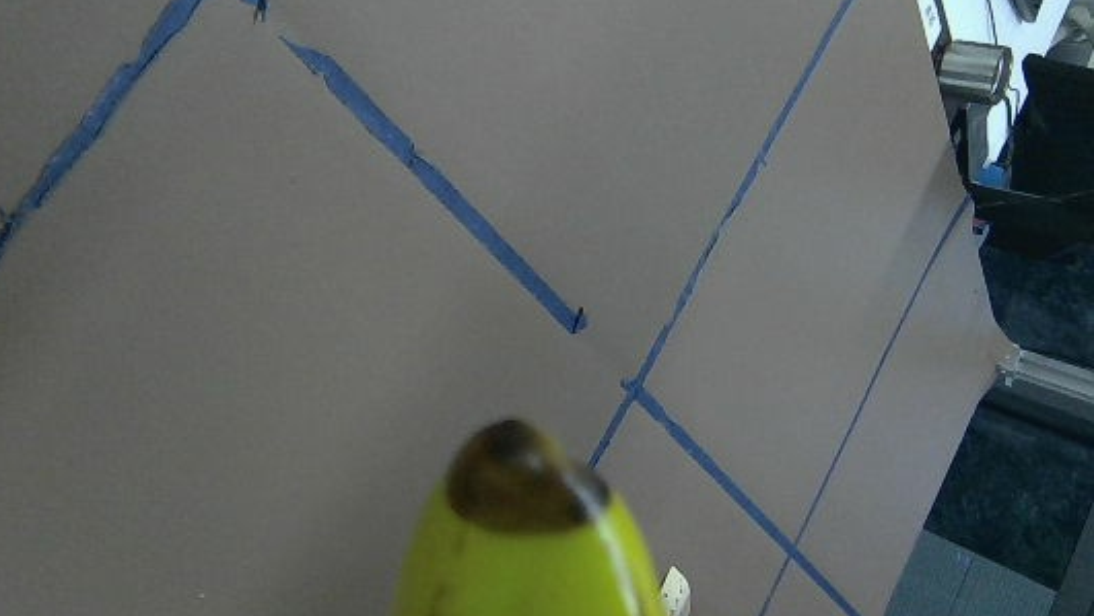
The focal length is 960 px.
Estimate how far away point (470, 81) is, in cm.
42.7
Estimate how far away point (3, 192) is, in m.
0.294
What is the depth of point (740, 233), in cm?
64.6
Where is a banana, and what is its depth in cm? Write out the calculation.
Position in the image: (528, 573)
Opposite edges: (411, 543), (643, 543)
Apparent size = 643 - 411 = 232 px
True size ≈ 3.0 cm
Depth = focal length × true size / apparent size = 960 × 3.0 / 232 = 12.4 cm
